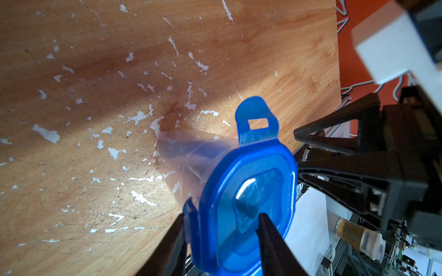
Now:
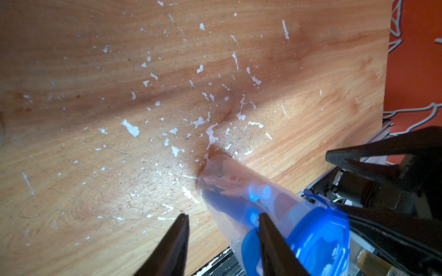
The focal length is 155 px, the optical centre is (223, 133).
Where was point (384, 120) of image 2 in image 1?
[343, 96]
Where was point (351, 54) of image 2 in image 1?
[301, 34]
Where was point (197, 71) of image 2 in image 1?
[127, 60]
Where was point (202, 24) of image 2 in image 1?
[122, 5]
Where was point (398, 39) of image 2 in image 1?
[345, 17]
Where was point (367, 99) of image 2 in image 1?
[324, 77]
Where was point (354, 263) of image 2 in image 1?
[334, 233]
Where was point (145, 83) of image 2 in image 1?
[56, 78]
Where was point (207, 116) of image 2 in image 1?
[149, 109]
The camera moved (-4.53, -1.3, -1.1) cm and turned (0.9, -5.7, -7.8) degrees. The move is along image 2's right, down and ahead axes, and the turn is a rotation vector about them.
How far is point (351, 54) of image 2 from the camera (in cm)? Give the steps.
Same point in image 1: (301, 34)
Lens distortion: small, but non-square pixels can throw off triangulation
Depth by eye ≈ 33.5 cm
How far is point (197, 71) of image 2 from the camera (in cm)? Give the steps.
Same point in image 1: (127, 60)
Lens distortion: small
Corrected for the turn = (127, 60) rotated by (-0.9, 5.7, 7.8) degrees = (157, 56)
Shift in x = 157 - 197 = -40 px
Pixels from centre = 157 - 223 = -66 px
Depth = (focal length * move right - pixels from centre * move ahead) / shift = (155 * (-4.53) - (-66) * (-1.1)) / (-40) = (-702.15 - 72.6) / (-40) = -774.75 / (-40) = 19.4 cm
